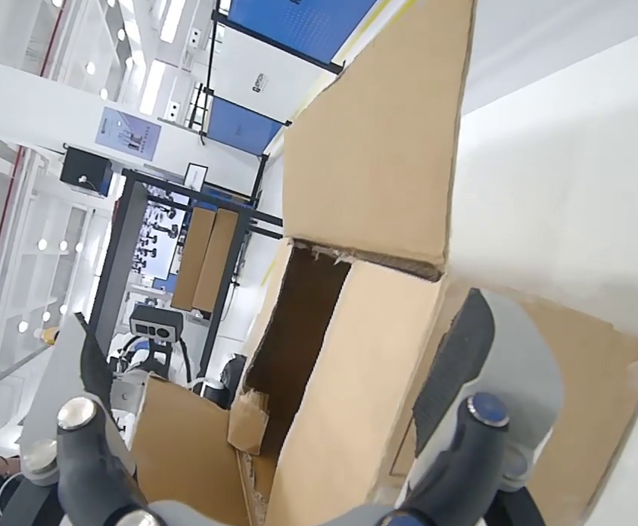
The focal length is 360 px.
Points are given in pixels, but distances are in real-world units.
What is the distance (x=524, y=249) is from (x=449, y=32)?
0.731 feet

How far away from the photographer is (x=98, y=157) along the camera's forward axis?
3.517 m

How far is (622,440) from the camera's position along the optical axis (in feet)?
0.699

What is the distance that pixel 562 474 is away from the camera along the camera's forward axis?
197 mm

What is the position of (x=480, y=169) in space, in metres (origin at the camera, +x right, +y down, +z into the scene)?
(0.173, -0.097, 0.411)

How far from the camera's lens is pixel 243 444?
395 millimetres

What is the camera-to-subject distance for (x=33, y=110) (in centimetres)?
339.5

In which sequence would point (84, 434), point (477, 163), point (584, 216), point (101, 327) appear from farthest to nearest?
point (101, 327) → point (477, 163) → point (584, 216) → point (84, 434)

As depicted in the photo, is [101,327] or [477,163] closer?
[477,163]

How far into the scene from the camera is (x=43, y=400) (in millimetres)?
79

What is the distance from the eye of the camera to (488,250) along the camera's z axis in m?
0.364

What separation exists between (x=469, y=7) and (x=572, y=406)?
18.9cm

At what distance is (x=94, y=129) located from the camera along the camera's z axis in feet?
11.682

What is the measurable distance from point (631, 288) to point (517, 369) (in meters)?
0.219

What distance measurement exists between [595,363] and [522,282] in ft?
0.454

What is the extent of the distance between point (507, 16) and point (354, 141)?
1612 millimetres

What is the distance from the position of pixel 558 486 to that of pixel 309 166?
0.287 metres

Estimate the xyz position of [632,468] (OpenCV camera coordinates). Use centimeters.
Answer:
(17.8, 11.7, 21.0)

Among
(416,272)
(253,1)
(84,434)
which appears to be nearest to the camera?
(84,434)

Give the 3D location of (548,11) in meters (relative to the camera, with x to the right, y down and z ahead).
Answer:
(0.759, -0.826, 1.236)

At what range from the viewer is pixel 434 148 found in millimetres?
168

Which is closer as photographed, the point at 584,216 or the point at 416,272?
the point at 416,272
